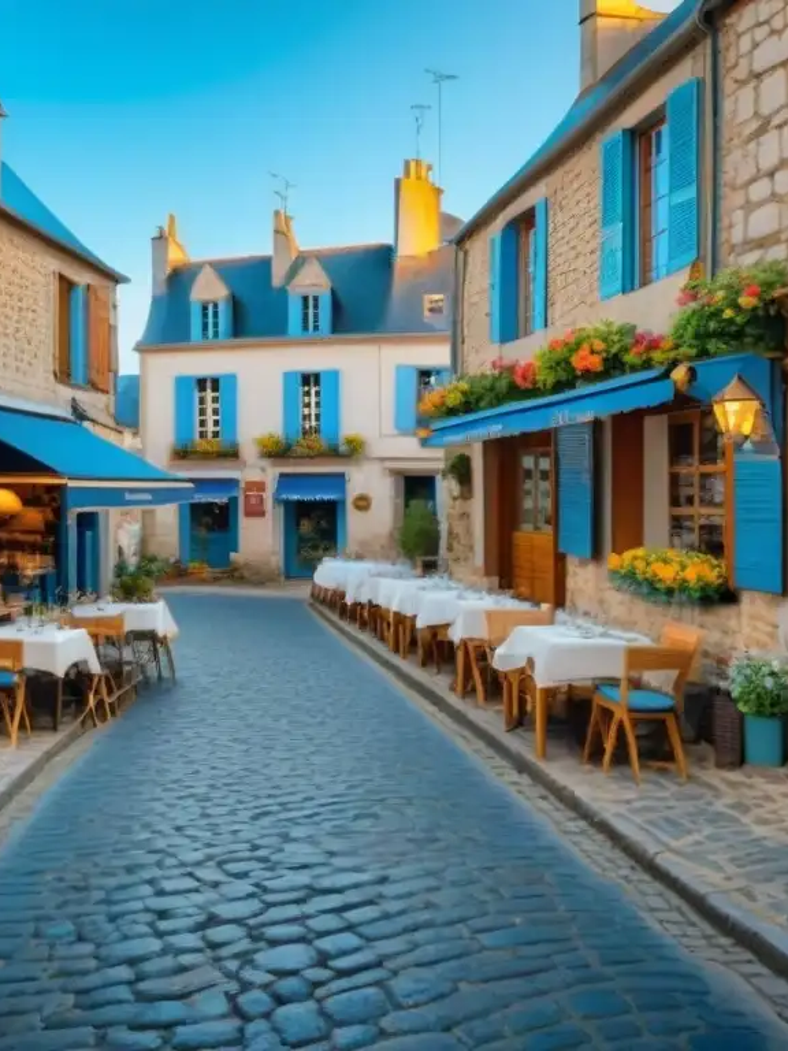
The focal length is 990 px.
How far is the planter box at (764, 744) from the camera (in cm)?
636.7
